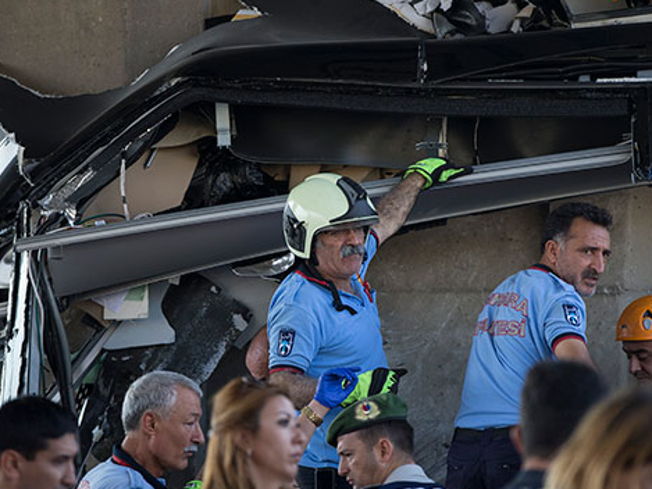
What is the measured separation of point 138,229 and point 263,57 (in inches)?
46.0

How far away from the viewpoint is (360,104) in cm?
1307

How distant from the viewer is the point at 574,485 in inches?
198

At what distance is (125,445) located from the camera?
418 inches

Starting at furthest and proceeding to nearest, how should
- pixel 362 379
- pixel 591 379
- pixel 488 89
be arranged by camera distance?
pixel 488 89 → pixel 362 379 → pixel 591 379

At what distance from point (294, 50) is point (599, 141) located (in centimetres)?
177

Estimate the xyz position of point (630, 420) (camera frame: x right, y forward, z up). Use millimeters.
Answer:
(618, 5087, -357)

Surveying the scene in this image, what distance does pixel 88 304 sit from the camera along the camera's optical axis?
45.6 ft

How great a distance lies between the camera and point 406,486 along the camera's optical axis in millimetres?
9516

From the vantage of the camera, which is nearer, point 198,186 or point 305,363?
point 305,363

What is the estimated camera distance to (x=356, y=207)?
11.7 metres

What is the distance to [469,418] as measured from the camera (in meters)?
11.4

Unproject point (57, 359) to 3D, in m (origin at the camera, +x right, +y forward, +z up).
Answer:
(-1.39, 13.02, -0.59)

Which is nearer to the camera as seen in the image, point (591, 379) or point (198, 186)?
point (591, 379)

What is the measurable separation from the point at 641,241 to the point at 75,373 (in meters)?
3.21

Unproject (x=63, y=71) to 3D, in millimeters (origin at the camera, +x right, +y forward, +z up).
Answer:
(-1545, 14805, 1018)

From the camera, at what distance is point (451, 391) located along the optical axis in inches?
556

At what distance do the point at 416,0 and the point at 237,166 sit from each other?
1360 millimetres

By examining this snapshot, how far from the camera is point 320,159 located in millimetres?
13567

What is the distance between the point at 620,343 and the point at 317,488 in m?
2.89

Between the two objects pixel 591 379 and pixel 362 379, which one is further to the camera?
pixel 362 379

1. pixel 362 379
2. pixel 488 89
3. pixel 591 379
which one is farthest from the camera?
pixel 488 89

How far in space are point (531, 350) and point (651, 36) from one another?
1.83 meters
